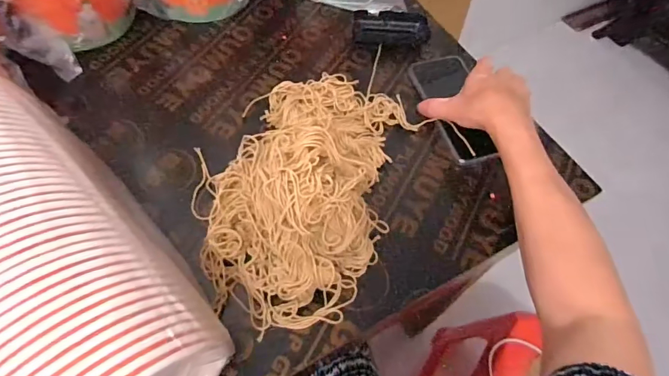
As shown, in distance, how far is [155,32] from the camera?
0.60 meters

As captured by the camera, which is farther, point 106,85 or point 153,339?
point 106,85

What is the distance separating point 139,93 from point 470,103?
16.31 inches

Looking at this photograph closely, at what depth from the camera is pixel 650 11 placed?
5.316 ft

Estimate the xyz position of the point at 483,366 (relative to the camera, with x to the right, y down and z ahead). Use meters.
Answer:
(0.267, 0.321, 0.750)

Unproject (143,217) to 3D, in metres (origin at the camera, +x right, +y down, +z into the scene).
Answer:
(-0.167, 0.026, 0.365)

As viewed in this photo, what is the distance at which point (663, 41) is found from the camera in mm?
1619

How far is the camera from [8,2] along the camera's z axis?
0.47 meters

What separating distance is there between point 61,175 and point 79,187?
17 millimetres

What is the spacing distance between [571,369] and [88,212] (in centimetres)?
37.1

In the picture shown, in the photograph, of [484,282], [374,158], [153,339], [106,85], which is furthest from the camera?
[484,282]

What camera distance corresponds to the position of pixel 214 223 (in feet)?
1.37

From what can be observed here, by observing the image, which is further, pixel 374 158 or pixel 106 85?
pixel 106 85

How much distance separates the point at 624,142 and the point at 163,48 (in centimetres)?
194.7

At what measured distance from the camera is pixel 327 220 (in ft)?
1.29

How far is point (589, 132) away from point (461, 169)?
1845mm

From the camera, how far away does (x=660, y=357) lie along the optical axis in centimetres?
146.3

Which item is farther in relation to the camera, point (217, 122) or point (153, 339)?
point (217, 122)

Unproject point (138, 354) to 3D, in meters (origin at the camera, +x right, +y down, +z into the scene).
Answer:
(-0.113, 0.096, 0.242)

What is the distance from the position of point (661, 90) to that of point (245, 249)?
6.319 ft

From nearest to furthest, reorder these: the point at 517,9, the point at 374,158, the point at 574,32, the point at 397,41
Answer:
the point at 374,158 < the point at 397,41 < the point at 574,32 < the point at 517,9

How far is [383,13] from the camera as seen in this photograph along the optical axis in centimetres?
61.4

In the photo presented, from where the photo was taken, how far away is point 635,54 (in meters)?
1.76
